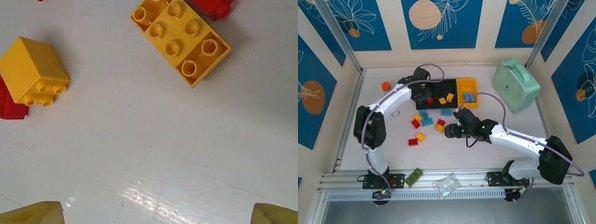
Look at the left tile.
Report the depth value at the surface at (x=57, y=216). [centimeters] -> Maybe 9.0 cm.
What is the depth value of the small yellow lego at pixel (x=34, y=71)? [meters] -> Somewhere near 0.227 m.
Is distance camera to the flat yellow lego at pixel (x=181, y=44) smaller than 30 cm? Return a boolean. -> true
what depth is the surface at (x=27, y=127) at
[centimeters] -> 27.5 cm, roughly.
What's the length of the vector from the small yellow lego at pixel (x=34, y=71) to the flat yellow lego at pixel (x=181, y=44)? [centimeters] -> Straight line: 10.6 cm.
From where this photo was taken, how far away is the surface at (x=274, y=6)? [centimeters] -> Around 18.3 cm.
